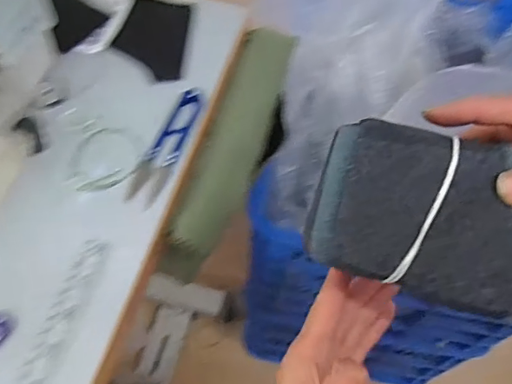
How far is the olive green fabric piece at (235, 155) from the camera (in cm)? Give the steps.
Edge pixels: (280, 33), (179, 279)
Physical span ≈ 24.7 cm
Span in the image = √((280 - 179)² + (279 - 33)²) = 266 px
Focal length ≈ 500 px
Depth = focal length · physical span / span in the image = 500 · 24.7 / 266 = 46.4 cm
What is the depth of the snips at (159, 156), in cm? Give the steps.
Edge pixels: (198, 89), (129, 200)
Physical span ≈ 11.1 cm
Span in the image = √((198 - 129)² + (200 - 89)²) = 131 px
Depth = focal length · physical span / span in the image = 500 · 11.1 / 131 = 42.4 cm
